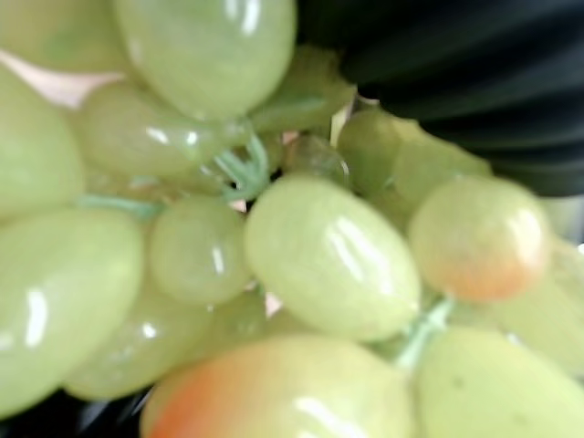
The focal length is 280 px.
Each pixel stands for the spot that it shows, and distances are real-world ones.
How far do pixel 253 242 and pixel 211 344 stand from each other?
33mm

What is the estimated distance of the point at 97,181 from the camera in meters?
0.074

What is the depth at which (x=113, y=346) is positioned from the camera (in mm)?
73

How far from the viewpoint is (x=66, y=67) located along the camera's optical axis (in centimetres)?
6.5

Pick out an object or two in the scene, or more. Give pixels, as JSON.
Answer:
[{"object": "grapes", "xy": [311, 255]}]

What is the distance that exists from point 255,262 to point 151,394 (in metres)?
0.048

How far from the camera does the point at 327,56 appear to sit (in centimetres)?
7.3

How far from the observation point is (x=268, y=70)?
6.3 centimetres

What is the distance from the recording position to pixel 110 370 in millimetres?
73

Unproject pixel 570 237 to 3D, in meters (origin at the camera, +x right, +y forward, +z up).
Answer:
(0.075, 0.079, -0.001)

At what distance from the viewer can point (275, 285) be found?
0.069m

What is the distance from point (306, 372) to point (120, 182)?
6.8 cm

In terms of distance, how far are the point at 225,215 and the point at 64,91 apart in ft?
0.246

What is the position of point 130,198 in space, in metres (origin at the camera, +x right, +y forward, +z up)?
(-0.047, 0.080, 0.010)

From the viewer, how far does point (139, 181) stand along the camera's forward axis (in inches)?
3.17
